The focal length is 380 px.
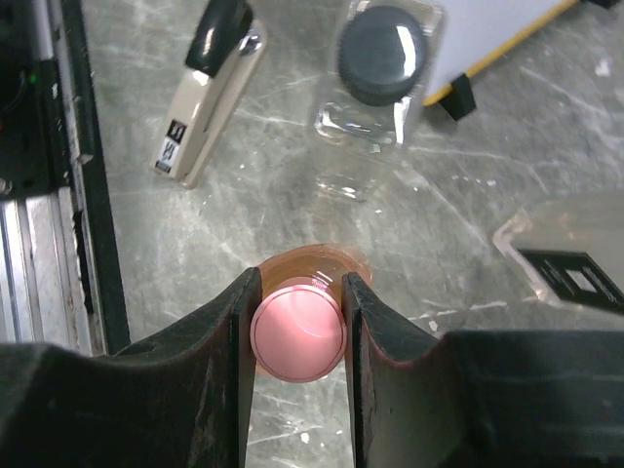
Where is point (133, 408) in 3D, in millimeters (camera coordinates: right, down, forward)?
(-25, 24, 52)

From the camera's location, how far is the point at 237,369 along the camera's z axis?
101 mm

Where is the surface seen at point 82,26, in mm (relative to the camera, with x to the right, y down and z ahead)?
(-214, -184, 342)

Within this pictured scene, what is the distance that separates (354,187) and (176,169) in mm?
142

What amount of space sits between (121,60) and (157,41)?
0.04 metres

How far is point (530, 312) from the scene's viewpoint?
31.7cm

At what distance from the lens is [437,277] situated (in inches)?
12.59

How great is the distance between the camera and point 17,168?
321 millimetres

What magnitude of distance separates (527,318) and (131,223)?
1.131ft

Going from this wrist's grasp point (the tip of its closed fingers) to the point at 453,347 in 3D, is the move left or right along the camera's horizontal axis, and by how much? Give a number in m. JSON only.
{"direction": "right", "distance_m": 0.016}

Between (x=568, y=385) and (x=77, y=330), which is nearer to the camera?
(x=568, y=385)

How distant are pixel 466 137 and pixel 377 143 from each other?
0.632 feet

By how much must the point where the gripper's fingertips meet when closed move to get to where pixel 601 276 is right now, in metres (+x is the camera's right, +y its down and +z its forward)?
(0.157, 0.008, 0.058)

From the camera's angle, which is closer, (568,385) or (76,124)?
(568,385)

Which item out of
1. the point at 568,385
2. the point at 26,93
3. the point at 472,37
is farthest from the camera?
the point at 26,93

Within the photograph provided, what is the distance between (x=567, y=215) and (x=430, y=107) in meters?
0.14

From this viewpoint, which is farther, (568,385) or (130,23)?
(130,23)

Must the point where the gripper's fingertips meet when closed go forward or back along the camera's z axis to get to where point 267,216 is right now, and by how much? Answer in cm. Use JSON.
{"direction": "forward", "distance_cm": 17.5}

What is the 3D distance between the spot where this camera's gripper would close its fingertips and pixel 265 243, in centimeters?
17.9

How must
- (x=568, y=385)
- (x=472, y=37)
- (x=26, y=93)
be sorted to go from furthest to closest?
(x=26, y=93)
(x=472, y=37)
(x=568, y=385)

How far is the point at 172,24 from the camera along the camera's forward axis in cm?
33.1

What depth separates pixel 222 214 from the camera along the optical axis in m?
0.33

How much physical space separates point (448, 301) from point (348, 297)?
22.4cm

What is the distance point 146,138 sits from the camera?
0.33m

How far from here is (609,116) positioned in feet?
1.05

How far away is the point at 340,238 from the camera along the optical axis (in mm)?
322

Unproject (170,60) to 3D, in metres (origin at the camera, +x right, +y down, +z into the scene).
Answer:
(-0.129, -0.148, 0.330)
